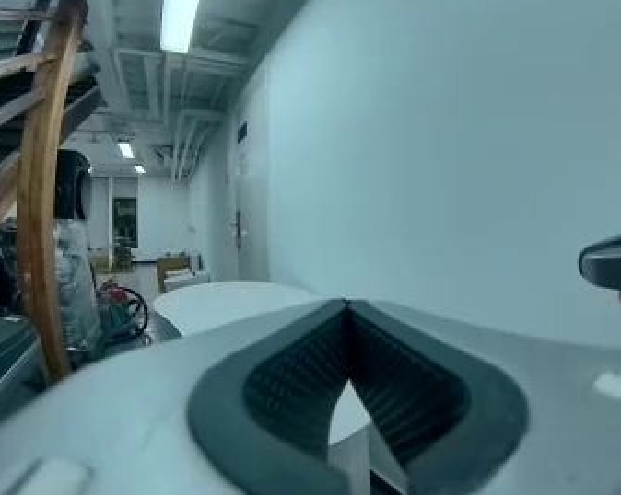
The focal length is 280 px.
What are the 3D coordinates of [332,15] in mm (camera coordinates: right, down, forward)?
(66, -896, 834)

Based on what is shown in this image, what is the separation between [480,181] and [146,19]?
2292 millimetres

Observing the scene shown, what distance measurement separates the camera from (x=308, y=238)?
1194 mm

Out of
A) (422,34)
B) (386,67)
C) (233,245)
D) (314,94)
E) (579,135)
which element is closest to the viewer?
(579,135)

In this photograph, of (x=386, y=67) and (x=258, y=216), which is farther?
(x=258, y=216)

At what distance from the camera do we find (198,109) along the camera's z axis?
253.5 cm

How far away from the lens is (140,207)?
4.050 m

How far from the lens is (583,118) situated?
0.294m

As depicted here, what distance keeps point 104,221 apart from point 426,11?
4959mm

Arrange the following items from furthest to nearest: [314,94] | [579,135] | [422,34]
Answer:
[314,94]
[422,34]
[579,135]

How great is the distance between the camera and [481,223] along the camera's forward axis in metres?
0.516

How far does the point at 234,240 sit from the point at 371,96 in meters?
1.874

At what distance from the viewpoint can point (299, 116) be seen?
1.157m

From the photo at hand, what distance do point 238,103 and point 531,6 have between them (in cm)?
219.4

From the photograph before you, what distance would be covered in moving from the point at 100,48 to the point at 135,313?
2.333 metres

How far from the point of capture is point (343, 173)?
36.29 inches

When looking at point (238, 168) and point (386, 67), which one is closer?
point (386, 67)

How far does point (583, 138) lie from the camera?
0.305 meters

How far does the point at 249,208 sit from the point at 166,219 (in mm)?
3021

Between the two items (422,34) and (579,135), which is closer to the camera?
(579,135)

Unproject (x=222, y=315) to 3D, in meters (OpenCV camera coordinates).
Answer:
(-0.308, 0.245, 1.004)

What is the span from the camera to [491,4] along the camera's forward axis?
13.87 inches

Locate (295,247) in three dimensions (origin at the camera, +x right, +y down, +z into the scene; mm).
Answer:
(-69, 1, 1321)
